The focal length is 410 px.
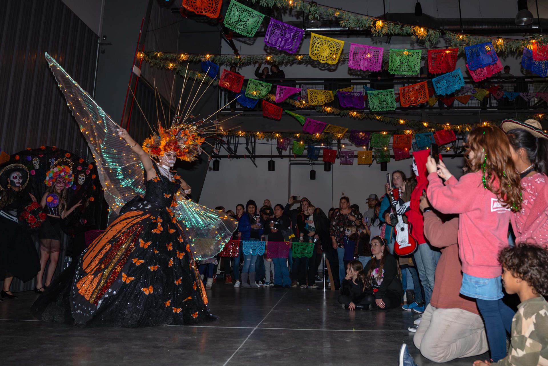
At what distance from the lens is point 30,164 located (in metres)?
5.29

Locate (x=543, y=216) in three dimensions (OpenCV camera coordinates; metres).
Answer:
(1.46, 0.18, 2.22)

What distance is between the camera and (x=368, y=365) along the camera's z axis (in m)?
2.34

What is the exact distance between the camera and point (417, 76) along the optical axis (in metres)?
11.5

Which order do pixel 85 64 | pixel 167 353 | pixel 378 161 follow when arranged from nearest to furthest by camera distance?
pixel 167 353 → pixel 85 64 → pixel 378 161

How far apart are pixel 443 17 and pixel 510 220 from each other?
13.3 meters

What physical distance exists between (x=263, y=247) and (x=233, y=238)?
86cm

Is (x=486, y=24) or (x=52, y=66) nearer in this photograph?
(x=52, y=66)

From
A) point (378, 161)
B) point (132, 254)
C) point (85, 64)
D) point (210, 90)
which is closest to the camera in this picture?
point (132, 254)

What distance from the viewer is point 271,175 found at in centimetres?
1379

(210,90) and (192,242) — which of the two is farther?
(210,90)

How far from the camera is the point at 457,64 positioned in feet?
40.3

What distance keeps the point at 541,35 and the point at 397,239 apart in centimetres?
413

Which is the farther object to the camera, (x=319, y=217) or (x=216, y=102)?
(x=216, y=102)

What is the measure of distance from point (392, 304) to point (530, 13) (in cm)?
761

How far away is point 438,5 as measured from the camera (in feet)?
44.9

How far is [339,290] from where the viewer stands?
7074 millimetres

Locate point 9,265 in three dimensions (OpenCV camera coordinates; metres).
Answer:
(-3.15, 0.98, 4.87)

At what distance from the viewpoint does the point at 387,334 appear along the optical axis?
128 inches

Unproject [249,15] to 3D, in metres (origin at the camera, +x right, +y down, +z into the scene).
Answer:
(-0.34, -2.31, 5.66)

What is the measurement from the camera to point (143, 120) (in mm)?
9281

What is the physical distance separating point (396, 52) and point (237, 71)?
8.11 m

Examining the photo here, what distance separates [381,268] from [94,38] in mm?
6352
